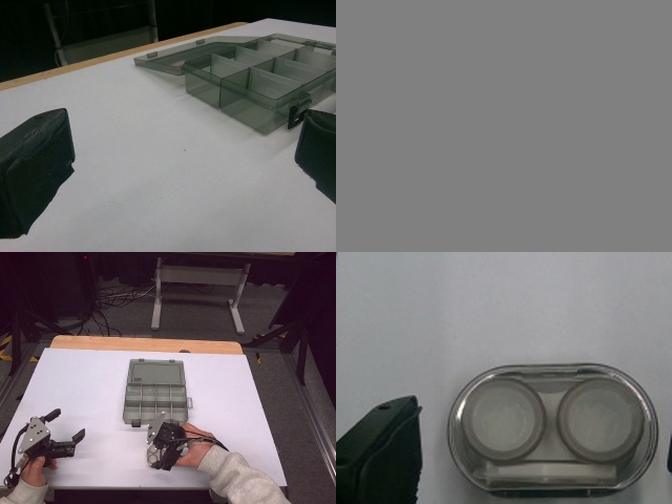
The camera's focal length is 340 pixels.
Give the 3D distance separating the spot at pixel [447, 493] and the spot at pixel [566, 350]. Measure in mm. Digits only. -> 68
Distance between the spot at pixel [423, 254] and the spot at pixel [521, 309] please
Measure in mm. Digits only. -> 46
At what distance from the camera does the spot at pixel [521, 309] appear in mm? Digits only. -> 131
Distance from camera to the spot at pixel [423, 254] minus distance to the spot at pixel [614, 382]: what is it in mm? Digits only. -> 35
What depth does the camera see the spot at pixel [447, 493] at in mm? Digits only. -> 121
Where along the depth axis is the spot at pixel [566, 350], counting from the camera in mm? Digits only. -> 127
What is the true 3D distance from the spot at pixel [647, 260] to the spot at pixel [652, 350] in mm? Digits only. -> 35
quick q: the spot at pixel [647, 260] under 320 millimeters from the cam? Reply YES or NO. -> YES
